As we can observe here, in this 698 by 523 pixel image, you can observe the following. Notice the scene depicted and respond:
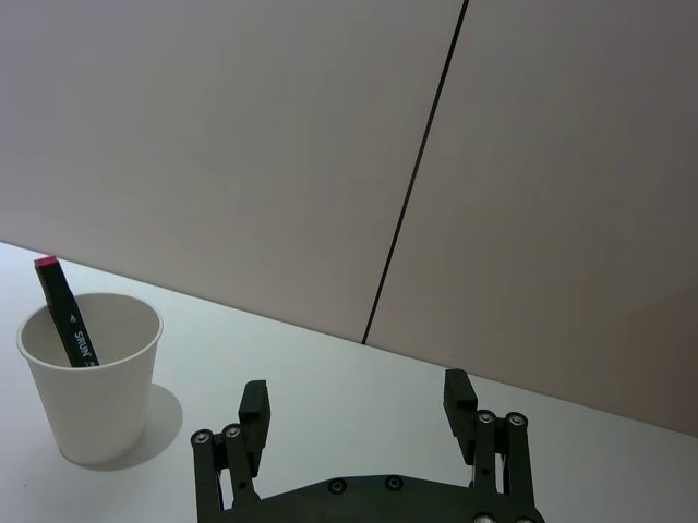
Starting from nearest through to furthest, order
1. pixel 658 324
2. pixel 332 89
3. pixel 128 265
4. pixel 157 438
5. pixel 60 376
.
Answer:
pixel 60 376, pixel 157 438, pixel 332 89, pixel 658 324, pixel 128 265

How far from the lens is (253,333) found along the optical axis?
499mm

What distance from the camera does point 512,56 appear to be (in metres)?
0.363

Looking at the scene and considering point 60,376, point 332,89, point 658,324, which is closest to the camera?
point 60,376

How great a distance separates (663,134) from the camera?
1.208ft

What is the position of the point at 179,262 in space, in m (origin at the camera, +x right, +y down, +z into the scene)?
(-0.203, 0.000, 0.521)

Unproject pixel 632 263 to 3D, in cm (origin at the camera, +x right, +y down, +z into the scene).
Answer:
(28.4, 0.1, 42.4)

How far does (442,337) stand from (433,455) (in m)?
0.139

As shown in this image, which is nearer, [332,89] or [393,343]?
[332,89]

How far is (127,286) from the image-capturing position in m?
0.526

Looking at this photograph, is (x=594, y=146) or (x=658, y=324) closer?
(x=594, y=146)

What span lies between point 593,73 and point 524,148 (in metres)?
0.079

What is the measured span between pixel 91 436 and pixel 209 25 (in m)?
0.360

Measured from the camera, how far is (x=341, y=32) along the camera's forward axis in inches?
14.88

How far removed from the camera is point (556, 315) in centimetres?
46.6

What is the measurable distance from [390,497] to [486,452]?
0.042m

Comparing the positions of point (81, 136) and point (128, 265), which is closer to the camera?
point (81, 136)

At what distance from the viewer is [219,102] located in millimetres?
426

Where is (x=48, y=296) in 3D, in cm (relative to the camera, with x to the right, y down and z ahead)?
(-20.9, 2.5, 29.9)

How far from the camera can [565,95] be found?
36.9cm

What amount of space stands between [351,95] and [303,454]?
33.1 centimetres

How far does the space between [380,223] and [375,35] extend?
0.178 metres

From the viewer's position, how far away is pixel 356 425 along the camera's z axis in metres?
0.420
